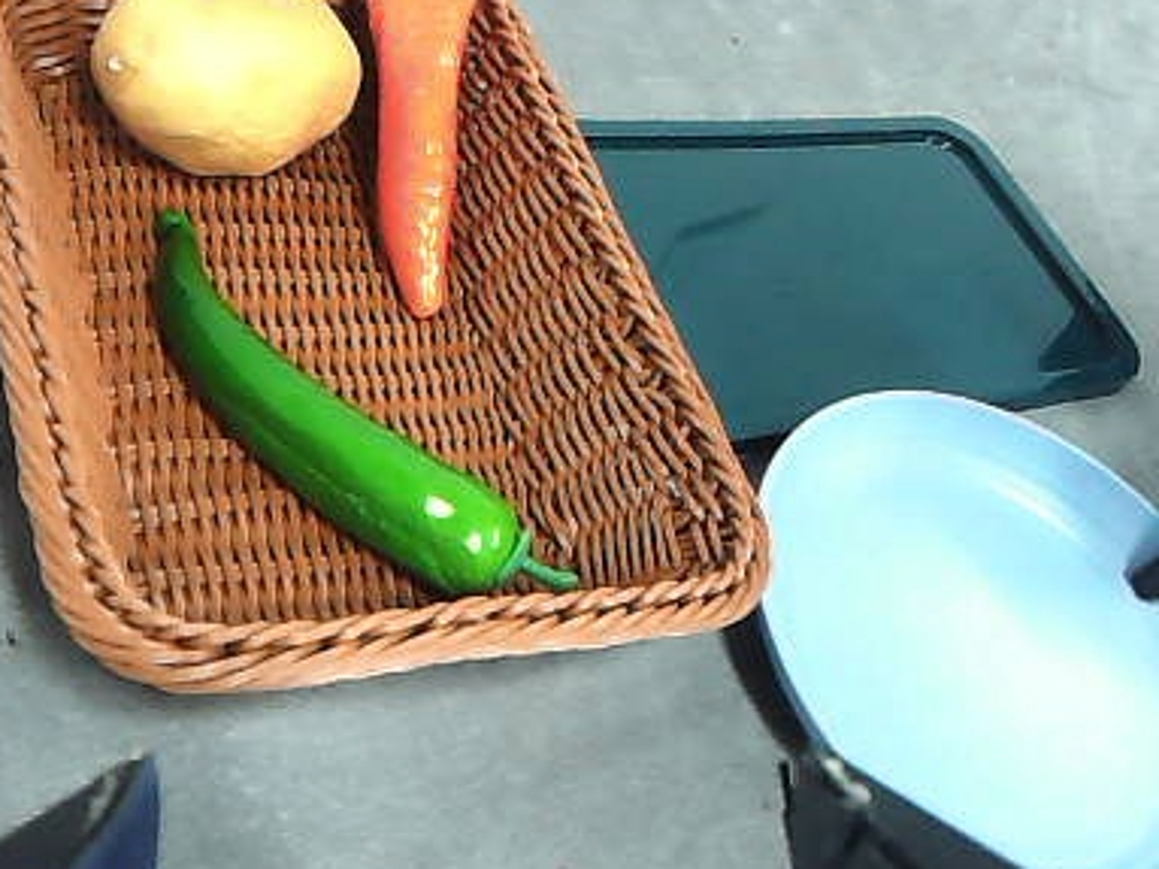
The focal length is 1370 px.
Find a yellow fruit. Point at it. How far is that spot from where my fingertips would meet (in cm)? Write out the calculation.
Where the fingertips would meet: pixel (478, 797), depth ≈ 13.3 cm
Yellow fruit: pixel (225, 62), depth ≈ 40.7 cm
Forward = object depth - fingertip depth = 40.7 - 13.3 = 27.4 cm
Right of the fingertips ≈ -7.5 cm
Down from the fingertips ≈ -16.2 cm
Distance = √(forward² + right² + down²) = √(27.4² + (-7.5)² + (-16.2)²) = 32.7 cm
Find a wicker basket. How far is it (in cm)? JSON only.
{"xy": [65, 443], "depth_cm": 32.8}
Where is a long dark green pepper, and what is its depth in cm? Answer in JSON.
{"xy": [337, 443], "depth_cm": 37.2}
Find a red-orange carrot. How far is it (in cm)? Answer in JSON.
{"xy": [419, 80], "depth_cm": 44.8}
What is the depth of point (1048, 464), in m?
0.504
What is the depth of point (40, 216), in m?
0.372
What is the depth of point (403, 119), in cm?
44.6
